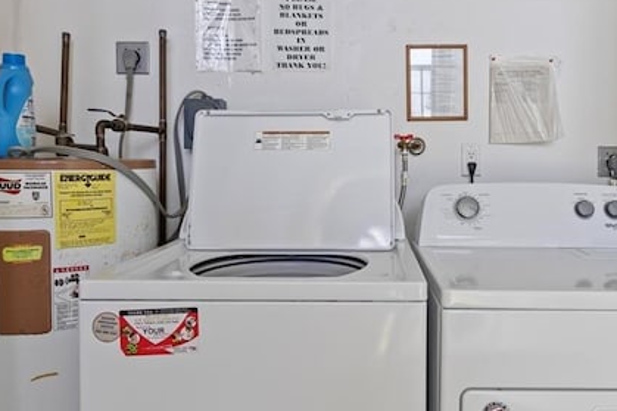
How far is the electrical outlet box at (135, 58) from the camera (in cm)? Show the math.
Endpoints: (115, 58), (150, 58)
True span: about 10.8 cm
Apparent span = 150 - 115 = 35 px
Focal length: about 490 px
Distance = focal length * true span / apparent span = 490 * 10.8 / 35 = 151.2 cm
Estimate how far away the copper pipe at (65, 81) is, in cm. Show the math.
Endpoints: (64, 31), (64, 144)
True span: about 34.3 cm
Apparent span = 144 - 31 = 113 px
Distance = focal length * true span / apparent span = 490 * 34.3 / 113 = 148.7 cm
